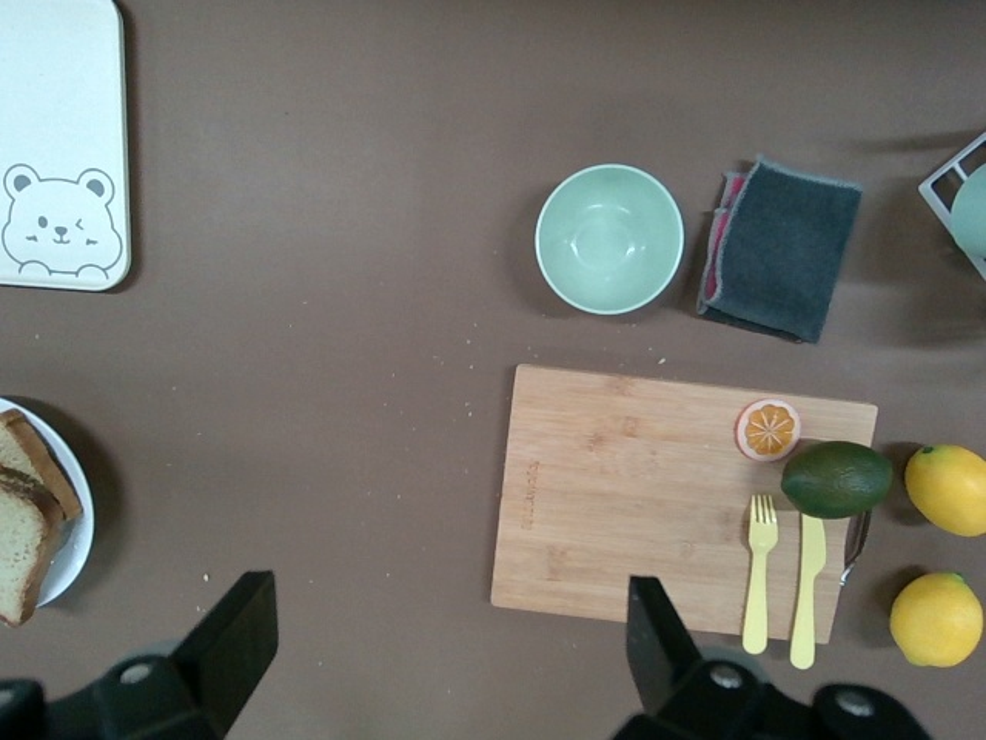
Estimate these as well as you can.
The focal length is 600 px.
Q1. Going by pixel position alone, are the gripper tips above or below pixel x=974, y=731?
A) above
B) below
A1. A)

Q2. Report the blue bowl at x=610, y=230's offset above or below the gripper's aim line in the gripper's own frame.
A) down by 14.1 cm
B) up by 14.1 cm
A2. B)

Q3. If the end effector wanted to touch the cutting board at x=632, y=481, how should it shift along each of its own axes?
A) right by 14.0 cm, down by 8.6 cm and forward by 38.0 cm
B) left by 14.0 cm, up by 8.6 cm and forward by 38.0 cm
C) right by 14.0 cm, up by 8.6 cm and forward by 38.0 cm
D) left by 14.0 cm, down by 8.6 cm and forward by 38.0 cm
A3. A)

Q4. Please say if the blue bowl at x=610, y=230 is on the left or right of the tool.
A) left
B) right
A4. B)

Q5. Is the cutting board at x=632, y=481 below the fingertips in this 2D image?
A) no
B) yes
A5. A)

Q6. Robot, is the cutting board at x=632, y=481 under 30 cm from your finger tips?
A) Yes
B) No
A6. B)

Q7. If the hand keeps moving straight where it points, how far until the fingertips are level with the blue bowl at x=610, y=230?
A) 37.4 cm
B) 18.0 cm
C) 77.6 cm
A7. A)

